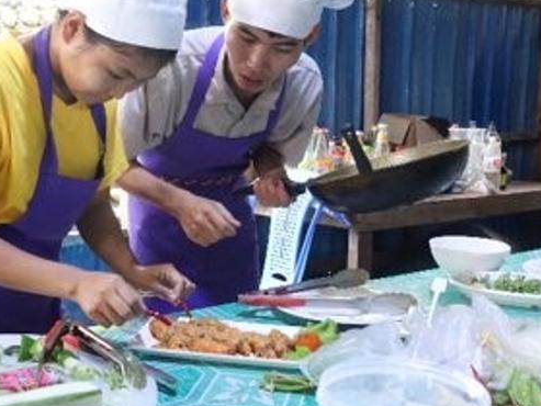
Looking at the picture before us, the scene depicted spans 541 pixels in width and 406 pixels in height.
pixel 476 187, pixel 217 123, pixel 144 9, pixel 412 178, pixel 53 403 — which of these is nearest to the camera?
pixel 53 403

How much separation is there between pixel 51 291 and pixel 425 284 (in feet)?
3.22

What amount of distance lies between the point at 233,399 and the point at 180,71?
1.16m

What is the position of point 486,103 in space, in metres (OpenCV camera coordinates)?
(1.72, -0.79, 5.80)

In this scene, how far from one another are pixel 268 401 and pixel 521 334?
0.50 meters

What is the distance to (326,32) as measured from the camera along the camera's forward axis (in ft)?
15.2

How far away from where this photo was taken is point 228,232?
1.79 metres

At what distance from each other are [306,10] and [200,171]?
60cm

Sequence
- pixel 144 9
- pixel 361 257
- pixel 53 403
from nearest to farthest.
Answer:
pixel 53 403
pixel 144 9
pixel 361 257

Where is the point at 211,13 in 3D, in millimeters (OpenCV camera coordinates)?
(-334, -1065, 4075)

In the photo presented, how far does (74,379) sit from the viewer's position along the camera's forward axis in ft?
3.65

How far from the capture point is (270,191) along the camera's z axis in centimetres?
208

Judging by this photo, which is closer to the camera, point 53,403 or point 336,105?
point 53,403

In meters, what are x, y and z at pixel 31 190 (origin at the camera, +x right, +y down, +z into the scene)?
(-0.49, -0.03, 1.48)

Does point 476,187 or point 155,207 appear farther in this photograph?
point 476,187

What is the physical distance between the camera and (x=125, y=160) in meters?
1.74

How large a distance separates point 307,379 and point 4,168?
718 mm

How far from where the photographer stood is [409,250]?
5.41 meters

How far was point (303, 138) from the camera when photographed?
2.43m

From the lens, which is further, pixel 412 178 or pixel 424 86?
pixel 424 86

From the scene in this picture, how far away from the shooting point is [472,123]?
5.55m

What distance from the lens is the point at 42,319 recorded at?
5.36 feet

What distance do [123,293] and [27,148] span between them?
41 cm
